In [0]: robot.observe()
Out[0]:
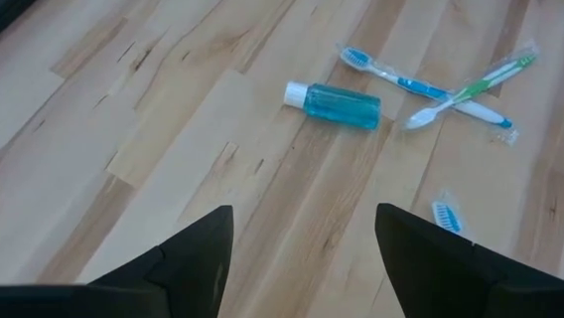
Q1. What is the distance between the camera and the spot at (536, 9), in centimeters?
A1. 38.1cm

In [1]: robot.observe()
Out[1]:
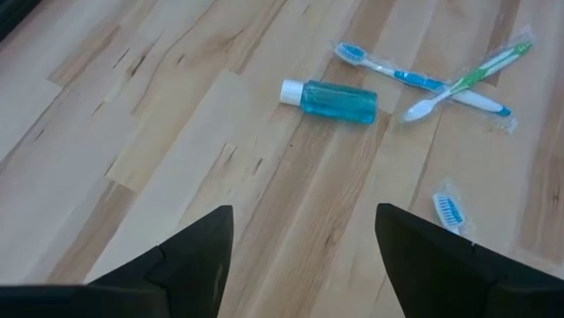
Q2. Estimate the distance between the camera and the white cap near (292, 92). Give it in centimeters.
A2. 30.3cm

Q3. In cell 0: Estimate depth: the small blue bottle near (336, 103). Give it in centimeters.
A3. 30.1cm

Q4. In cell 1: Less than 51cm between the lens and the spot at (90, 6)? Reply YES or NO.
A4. YES

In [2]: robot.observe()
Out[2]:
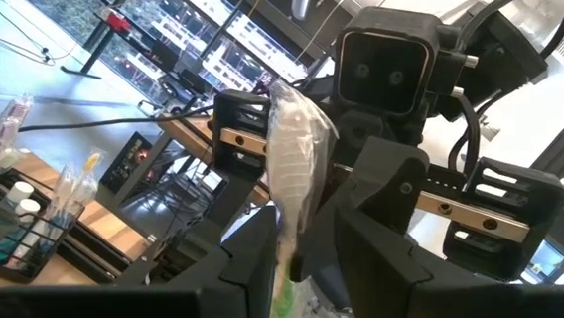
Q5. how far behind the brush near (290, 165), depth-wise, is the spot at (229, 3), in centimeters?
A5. 392.3cm

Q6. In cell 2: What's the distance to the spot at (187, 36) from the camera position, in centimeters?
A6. 406.5cm

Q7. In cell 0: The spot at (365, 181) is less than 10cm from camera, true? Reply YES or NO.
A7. NO

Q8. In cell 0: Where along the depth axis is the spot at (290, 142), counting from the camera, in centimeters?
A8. 30.4cm

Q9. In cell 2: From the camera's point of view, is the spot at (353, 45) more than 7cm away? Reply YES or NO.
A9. YES

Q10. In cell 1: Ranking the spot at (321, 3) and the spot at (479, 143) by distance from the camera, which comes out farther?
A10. the spot at (321, 3)

